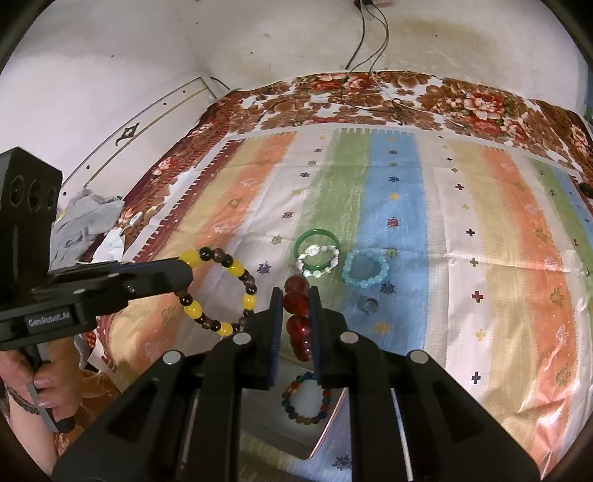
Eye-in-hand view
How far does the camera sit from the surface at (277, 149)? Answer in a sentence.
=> That's 59.8 centimetres.
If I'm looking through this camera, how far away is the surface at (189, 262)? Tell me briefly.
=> About 13.1 centimetres.
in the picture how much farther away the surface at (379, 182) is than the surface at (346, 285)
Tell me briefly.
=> Around 11.1 centimetres deeper.
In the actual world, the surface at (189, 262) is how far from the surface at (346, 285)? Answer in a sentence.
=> They're about 23.2 centimetres apart.
